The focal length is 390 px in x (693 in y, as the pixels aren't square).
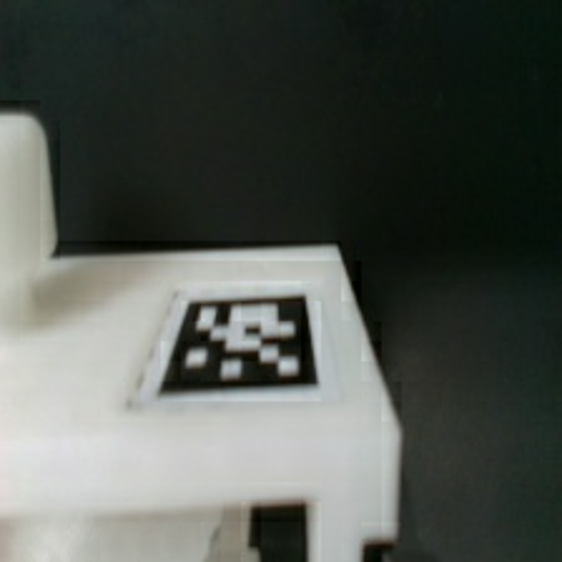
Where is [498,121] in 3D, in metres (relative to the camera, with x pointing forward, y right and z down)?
(0.078, 0.042, -0.017)

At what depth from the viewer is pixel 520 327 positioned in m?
0.087

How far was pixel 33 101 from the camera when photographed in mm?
78

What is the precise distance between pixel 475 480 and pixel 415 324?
0.028 m

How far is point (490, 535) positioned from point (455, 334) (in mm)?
33

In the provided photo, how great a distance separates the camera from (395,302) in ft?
0.281

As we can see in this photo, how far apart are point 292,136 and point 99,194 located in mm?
40

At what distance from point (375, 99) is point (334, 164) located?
10 mm

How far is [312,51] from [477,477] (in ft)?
0.222

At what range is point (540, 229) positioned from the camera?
0.082m

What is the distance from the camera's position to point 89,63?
0.077m

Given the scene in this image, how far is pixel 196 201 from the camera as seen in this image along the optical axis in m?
0.082

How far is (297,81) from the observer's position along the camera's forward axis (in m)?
0.077

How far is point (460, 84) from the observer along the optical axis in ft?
0.253

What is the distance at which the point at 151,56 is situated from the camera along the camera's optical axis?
0.076m

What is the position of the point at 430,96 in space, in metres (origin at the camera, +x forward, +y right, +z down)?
(0.078, 0.028, -0.020)

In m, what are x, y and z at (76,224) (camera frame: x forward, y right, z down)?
(0.083, -0.043, -0.006)

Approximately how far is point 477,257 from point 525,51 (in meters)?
0.024
